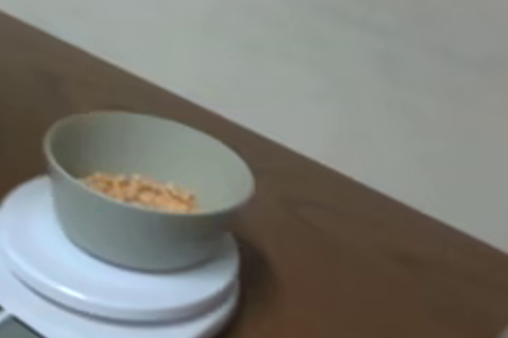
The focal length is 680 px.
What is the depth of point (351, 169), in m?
0.664
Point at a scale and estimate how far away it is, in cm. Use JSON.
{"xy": [17, 334], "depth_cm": 32.8}
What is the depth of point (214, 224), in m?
0.360
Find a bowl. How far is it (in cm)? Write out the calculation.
Pixel: (142, 239)
Edges: (49, 169), (234, 215)
Apparent span = sqrt((234 - 49)**2 + (215 - 169)**2) = 191 px
Real span ~ 9.9 cm
Distance from the camera = focal length * real span / apparent span = 680 * 9.9 / 191 = 35.2 cm
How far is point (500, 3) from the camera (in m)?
0.554
